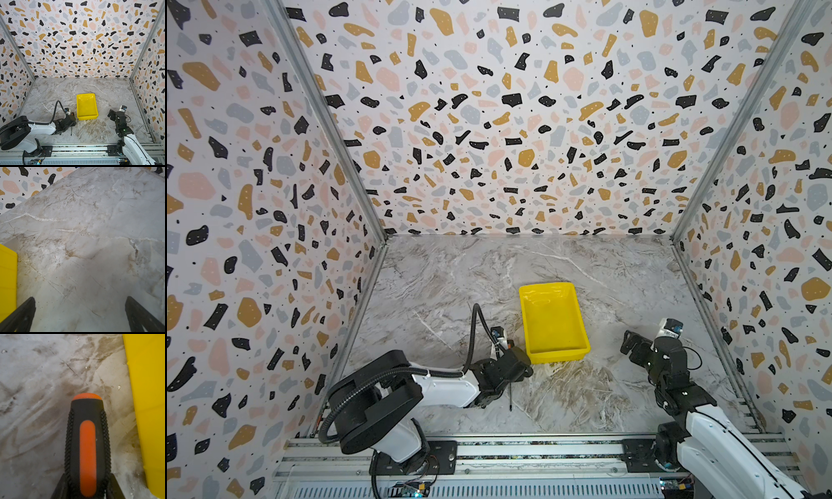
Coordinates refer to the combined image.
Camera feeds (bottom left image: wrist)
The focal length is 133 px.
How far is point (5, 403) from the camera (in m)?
0.099
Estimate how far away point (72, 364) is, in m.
0.122
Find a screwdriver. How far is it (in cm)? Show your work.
Pixel: (88, 446)
Edges: (65, 455), (110, 455)
Span in pixels = 110 - 65 = 45 px
True span ≈ 2.8 cm
Distance = focal length · true span / span in pixels = 133 · 2.8 / 45 = 8.3 cm
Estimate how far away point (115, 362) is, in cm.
13.6
